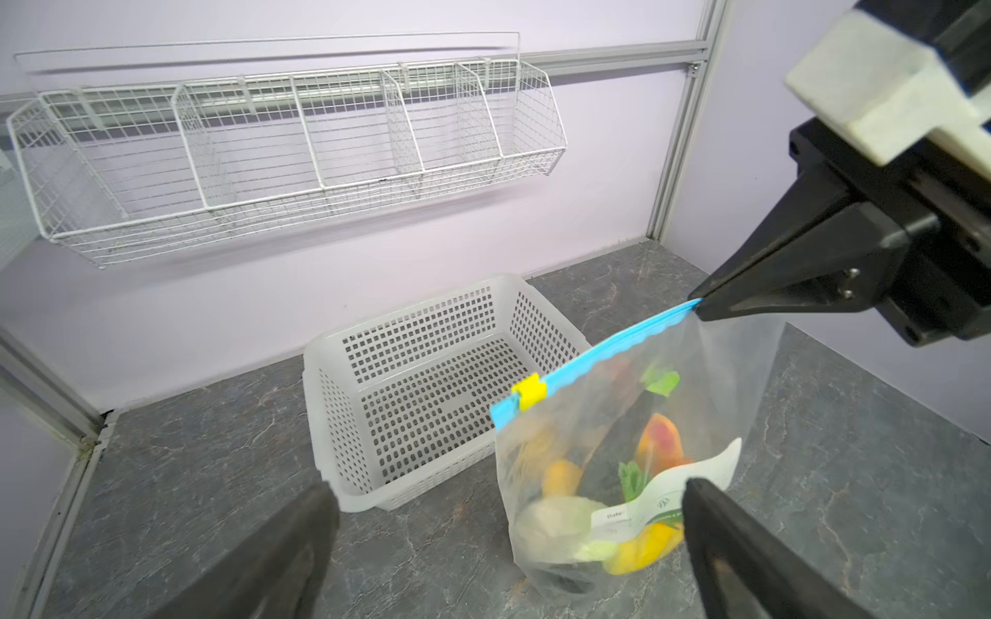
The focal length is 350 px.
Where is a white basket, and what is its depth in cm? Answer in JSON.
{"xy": [404, 379], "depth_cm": 56.7}
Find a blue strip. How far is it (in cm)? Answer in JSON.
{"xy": [631, 336], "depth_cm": 17.3}
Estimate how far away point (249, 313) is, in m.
0.581
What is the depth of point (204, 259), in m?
0.516
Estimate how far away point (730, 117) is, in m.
0.720
